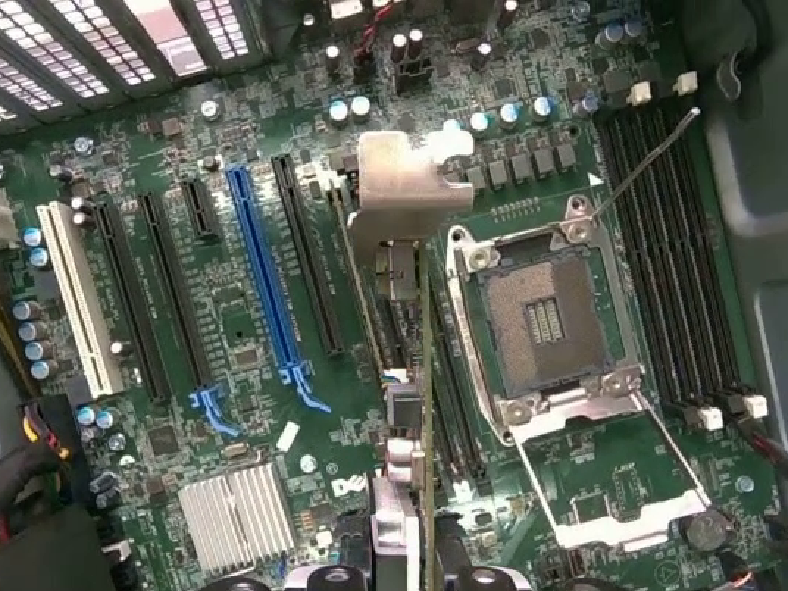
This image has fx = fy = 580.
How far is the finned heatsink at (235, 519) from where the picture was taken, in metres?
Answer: 0.260
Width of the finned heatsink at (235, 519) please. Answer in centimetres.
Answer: 4.4
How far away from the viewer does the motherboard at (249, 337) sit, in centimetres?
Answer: 26.3
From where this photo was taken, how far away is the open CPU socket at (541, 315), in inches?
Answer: 10.3
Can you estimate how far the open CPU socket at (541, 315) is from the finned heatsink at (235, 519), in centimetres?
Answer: 16.6
